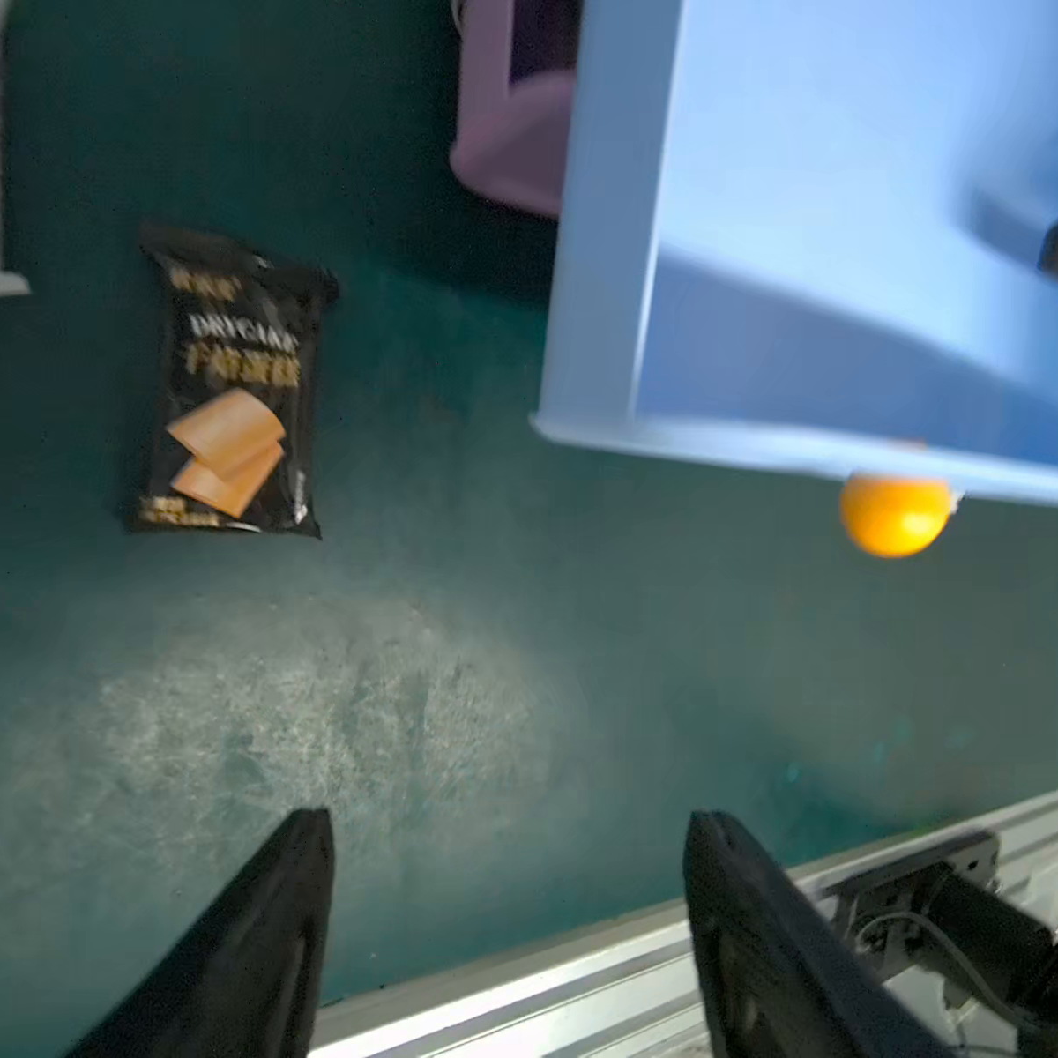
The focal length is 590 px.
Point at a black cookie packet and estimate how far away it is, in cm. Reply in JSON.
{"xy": [247, 302], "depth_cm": 16.5}
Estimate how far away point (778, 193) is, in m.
0.158
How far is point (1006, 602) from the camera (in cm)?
43.8
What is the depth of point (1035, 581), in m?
0.463
